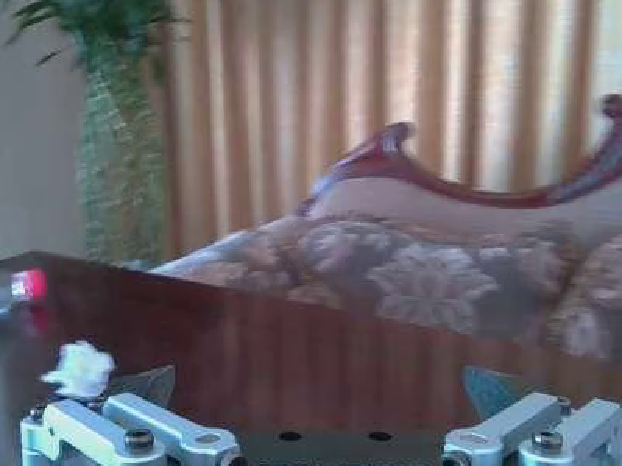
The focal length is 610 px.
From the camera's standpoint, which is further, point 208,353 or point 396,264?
point 396,264

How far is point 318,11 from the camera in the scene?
2.389 metres

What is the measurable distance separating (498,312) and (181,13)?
76.60 inches

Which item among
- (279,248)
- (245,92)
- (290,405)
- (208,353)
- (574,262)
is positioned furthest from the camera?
(245,92)

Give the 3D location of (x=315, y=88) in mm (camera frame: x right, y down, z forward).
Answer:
(18, -588, 2482)

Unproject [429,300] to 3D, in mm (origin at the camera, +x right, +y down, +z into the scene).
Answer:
(290, 165, 1509)

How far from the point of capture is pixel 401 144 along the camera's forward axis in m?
1.809

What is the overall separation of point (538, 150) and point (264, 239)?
1046 millimetres

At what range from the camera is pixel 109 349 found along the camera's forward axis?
55.7cm

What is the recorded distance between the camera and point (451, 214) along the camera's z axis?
5.553ft

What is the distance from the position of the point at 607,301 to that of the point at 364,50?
4.599 ft

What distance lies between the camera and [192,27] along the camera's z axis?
2659 millimetres

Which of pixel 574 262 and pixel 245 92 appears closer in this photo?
pixel 574 262

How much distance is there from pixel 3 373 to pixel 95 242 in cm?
178.3

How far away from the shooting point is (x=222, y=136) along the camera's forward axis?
271.0 cm

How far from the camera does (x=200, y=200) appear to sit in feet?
9.406

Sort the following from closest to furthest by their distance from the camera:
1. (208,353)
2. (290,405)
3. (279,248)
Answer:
(290,405) → (208,353) → (279,248)

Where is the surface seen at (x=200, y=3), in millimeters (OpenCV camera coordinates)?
(-477, -988, 2612)

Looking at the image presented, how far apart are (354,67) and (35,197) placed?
158.0 centimetres

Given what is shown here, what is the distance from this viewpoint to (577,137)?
2.046 metres

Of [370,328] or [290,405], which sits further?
[370,328]

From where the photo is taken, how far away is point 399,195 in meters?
1.762

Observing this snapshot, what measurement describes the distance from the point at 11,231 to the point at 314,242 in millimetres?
1714
